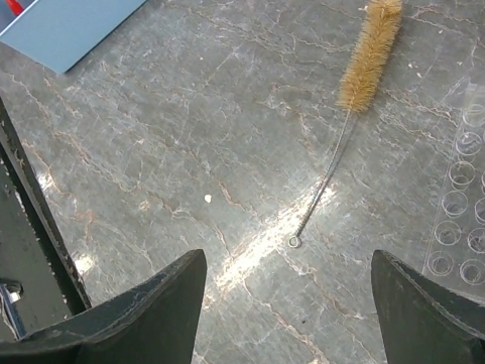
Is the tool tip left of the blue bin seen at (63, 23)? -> No
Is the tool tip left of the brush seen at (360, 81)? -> Yes
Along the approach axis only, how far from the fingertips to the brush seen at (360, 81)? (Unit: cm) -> 17.9 cm
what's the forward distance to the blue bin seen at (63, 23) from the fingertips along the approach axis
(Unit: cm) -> 30.5 cm
